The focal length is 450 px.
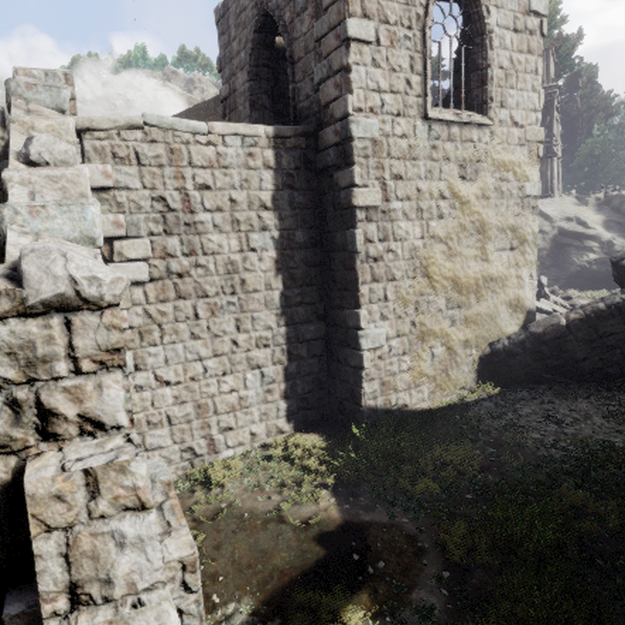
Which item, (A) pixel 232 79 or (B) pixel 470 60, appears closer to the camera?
(B) pixel 470 60

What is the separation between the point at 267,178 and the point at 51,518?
8073 mm

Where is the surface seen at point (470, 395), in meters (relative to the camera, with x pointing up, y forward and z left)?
(-2.04, 11.31, -3.78)

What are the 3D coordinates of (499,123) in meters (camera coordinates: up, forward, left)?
(4.38, 11.45, -4.33)

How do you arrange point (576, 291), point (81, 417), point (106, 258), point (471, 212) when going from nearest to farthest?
point (81, 417)
point (106, 258)
point (471, 212)
point (576, 291)

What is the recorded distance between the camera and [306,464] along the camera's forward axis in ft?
29.1

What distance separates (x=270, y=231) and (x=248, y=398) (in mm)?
3615

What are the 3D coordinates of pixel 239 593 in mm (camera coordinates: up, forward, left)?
(-4060, 6208, 1055)

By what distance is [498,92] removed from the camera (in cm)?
1135

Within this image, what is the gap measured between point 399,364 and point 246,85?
839 centimetres

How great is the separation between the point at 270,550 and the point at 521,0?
42.8 feet

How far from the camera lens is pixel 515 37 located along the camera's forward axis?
11.5m

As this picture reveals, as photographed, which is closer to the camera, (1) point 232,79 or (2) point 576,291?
(1) point 232,79

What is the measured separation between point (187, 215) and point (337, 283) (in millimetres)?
3478

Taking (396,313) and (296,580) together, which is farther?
(396,313)

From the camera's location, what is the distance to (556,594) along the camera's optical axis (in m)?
5.59

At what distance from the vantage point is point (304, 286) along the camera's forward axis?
10.3 meters

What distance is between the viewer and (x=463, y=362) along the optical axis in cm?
1141

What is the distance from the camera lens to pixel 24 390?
3005mm

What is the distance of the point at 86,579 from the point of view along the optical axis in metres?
2.68

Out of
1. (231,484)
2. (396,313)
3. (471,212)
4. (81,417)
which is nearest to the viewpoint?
(81,417)

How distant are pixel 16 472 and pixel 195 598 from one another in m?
1.70

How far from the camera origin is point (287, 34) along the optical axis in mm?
10478
